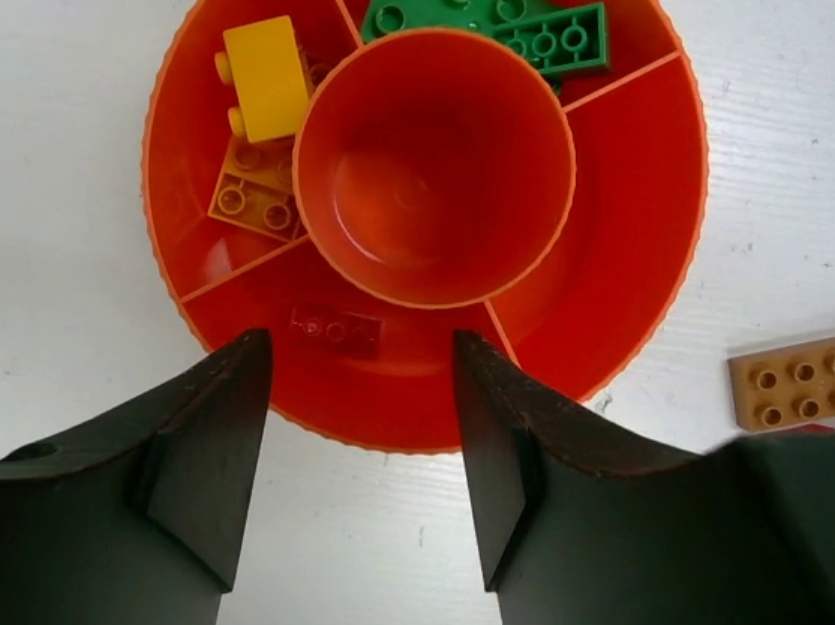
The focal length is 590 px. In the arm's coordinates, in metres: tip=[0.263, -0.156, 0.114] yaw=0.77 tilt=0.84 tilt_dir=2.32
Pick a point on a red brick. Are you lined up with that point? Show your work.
Red brick: pixel (333, 328)
Spot straight below the gripper: (361, 311)
Error right in the image: about -0.011 m
Error up in the image: about -0.006 m
Image right, in the arm's axes = (cos(yaw), sin(yaw)) = (cos(0.77), sin(0.77)) = (0.718, 0.696)
Image up, in the arm's axes = (-sin(yaw), cos(yaw)) = (-0.696, 0.718)
Move = error right * image right + error up * image up = -0.011 * (0.718, 0.696) + (-0.006) * (-0.696, 0.718) = (-0.004, -0.012) m
New position = tip + move = (0.263, -0.156) + (-0.004, -0.012) = (0.259, -0.168) m
Distance to move = sqrt((-0.004)^2 + (-0.012)^2) = 0.013 m
Lined up (within 0.02 m)? 0.013 < 0.02, so yes
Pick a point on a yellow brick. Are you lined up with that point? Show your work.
Yellow brick: pixel (267, 71)
Spot straight below the gripper: (361, 311)
Error right in the image: about -0.024 m
Error up in the image: about 0.072 m
Image right, in the arm's axes = (cos(yaw), sin(yaw)) = (cos(0.77), sin(0.77)) = (0.718, 0.696)
Image up, in the arm's axes = (-sin(yaw), cos(yaw)) = (-0.696, 0.718)
Move = error right * image right + error up * image up = -0.024 * (0.718, 0.696) + 0.072 * (-0.696, 0.718) = (-0.067, 0.035) m
New position = tip + move = (0.263, -0.156) + (-0.067, 0.035) = (0.196, -0.121) m
Distance to move = sqrt((-0.067)^2 + 0.035^2) = 0.076 m
Lined up (within 0.02 m)? 0.076 >= 0.02, so no
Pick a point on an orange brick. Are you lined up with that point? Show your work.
Orange brick: pixel (255, 198)
Spot straight below the gripper: (361, 311)
Error right in the image: about -0.036 m
Error up in the image: about 0.040 m
Image right, in the arm's axes = (cos(yaw), sin(yaw)) = (cos(0.77), sin(0.77)) = (0.718, 0.696)
Image up, in the arm's axes = (-sin(yaw), cos(yaw)) = (-0.696, 0.718)
Move = error right * image right + error up * image up = -0.036 * (0.718, 0.696) + 0.040 * (-0.696, 0.718) = (-0.054, 0.004) m
New position = tip + move = (0.263, -0.156) + (-0.054, 0.004) = (0.209, -0.152) m
Distance to move = sqrt((-0.054)^2 + 0.004^2) = 0.054 m
Lined up (within 0.02 m)? 0.054 >= 0.02, so no
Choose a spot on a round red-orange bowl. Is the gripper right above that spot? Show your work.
Round red-orange bowl: pixel (645, 210)
Spot straight below the gripper: (361, 311)
Error right in the image: about 0.086 m
Error up in the image: about 0.035 m
Image right, in the arm's axes = (cos(yaw), sin(yaw)) = (cos(0.77), sin(0.77)) = (0.718, 0.696)
Image up, in the arm's axes = (-sin(yaw), cos(yaw)) = (-0.696, 0.718)
Move = error right * image right + error up * image up = 0.086 * (0.718, 0.696) + 0.035 * (-0.696, 0.718) = (0.037, 0.085) m
New position = tip + move = (0.263, -0.156) + (0.037, 0.085) = (0.300, -0.071) m
Distance to move = sqrt(0.037^2 + 0.085^2) = 0.093 m
Lined up (within 0.02 m)? 0.093 >= 0.02, so no
